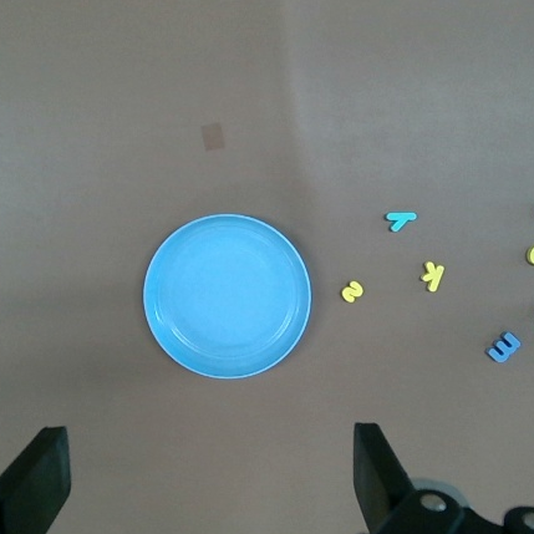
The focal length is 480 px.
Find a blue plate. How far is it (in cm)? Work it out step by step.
Pixel: (228, 293)
Opposite edges: (143, 296), (310, 296)
Size in the image = 310 − 143 = 167 px
True size ≈ 19.8 cm
Depth = focal length × true size / size in the image = 480 × 19.8 / 167 = 56.9 cm
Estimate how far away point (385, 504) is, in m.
0.116
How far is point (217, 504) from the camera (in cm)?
62.5
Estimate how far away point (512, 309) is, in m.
0.592
